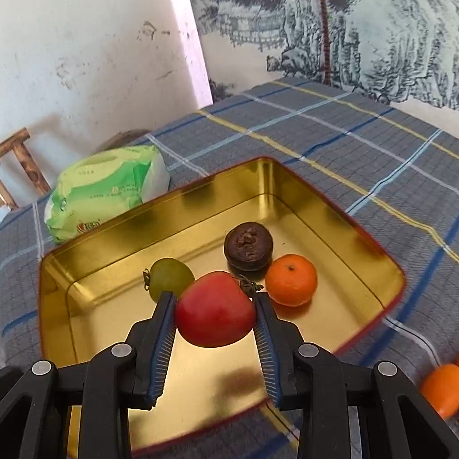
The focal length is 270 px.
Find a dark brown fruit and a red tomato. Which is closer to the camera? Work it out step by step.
Dark brown fruit: pixel (249, 242), depth ≈ 21.0 cm
Red tomato: pixel (215, 314), depth ≈ 10.2 cm
Depths: 10.2 < 21.0
Closer to the camera: red tomato
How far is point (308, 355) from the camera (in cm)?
7.5
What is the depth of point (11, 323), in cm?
21.1
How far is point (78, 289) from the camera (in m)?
0.23
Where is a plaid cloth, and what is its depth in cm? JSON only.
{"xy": [435, 220], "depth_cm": 21.6}
